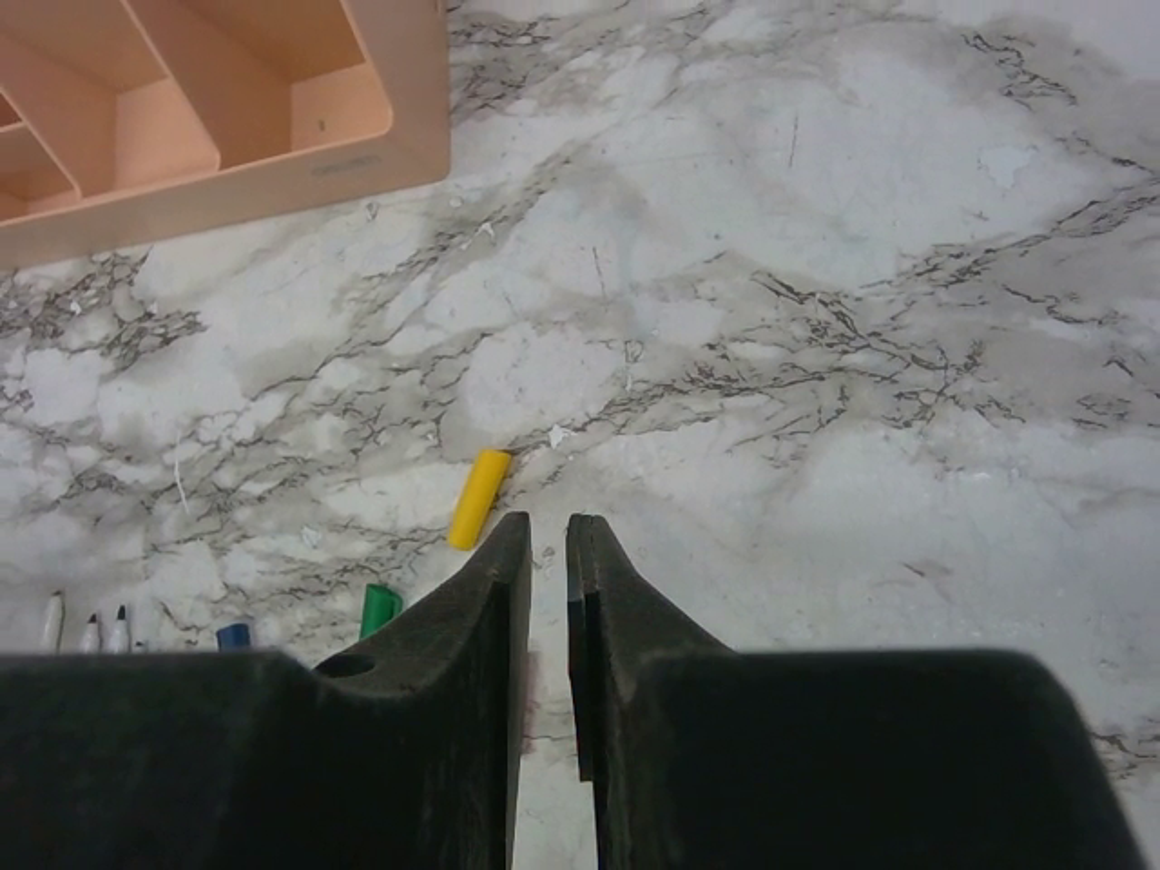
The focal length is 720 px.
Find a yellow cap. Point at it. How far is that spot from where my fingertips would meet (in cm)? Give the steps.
Where the fingertips would meet: at (550, 526), depth ≈ 14.9 cm
Yellow cap: at (490, 470), depth ≈ 27.2 cm
Ahead = object depth - fingertip depth = 27.2 - 14.9 = 12.3 cm
Right of the fingertips ≈ -2.9 cm
Down from the fingertips ≈ -0.6 cm
Straight-line distance = √(ahead² + right² + down²) = √(12.3² + (-2.9)² + (-0.6)²) = 12.7 cm
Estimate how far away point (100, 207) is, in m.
0.313
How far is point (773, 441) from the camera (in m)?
0.249
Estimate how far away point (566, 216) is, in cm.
28.0
